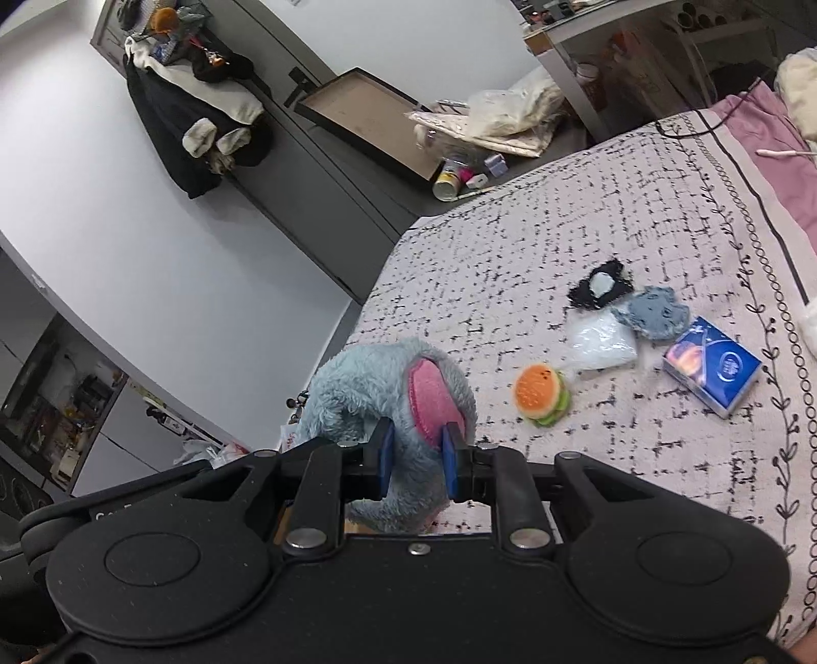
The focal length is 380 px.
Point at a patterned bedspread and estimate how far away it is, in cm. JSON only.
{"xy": [511, 245], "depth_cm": 55.0}
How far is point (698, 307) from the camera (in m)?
0.27
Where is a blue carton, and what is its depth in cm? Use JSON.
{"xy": [713, 365], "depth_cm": 21.8}
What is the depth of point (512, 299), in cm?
47.1
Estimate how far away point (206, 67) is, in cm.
88.9
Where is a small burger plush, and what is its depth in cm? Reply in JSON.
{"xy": [542, 394], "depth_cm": 31.8}
